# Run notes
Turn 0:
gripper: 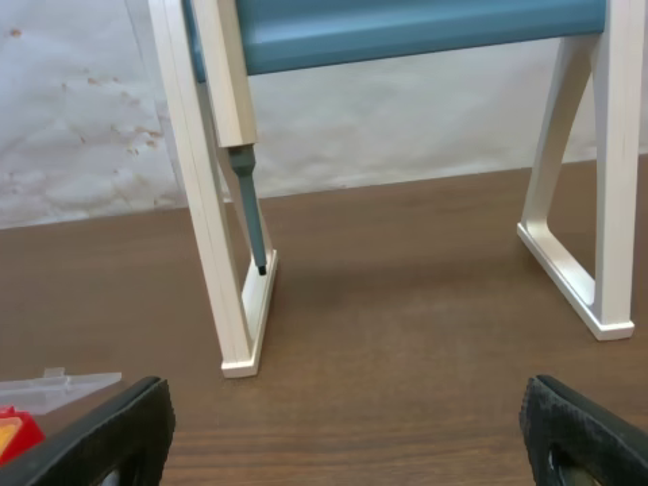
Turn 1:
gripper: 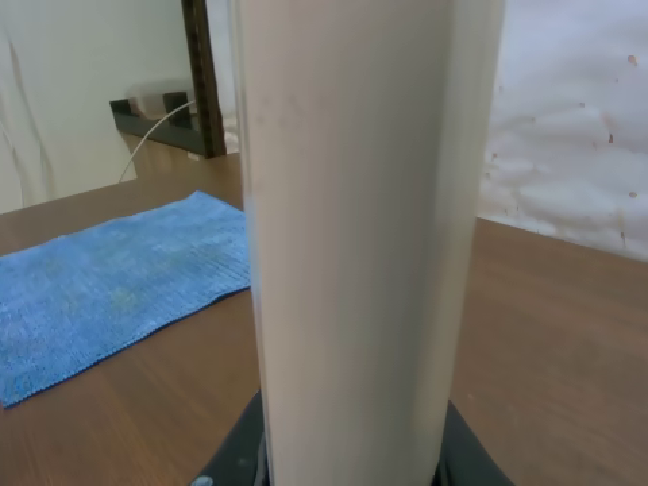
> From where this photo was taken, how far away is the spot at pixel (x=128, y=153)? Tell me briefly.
Estimated at 1.462 meters.
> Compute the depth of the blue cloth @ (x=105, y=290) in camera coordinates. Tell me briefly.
0.459 meters, roughly.
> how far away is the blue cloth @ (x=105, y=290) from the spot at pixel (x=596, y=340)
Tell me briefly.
They're about 0.449 meters apart.
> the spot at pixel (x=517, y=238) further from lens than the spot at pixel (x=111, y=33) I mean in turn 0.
Nope
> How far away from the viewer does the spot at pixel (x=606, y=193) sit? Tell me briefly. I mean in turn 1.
About 0.422 meters from the camera.
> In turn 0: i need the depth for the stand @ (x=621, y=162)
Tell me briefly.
About 0.282 meters from the camera.
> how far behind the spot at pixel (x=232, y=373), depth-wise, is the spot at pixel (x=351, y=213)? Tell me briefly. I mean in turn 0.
0.213 meters behind.
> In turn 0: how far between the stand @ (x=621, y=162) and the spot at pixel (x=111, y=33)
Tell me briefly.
roughly 0.566 meters
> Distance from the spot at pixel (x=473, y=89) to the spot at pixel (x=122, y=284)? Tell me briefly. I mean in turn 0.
I get 0.486 meters.
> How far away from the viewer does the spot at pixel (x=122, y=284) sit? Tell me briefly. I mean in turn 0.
That's 0.489 meters.
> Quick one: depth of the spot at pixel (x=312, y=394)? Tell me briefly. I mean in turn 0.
The depth is 0.317 meters.
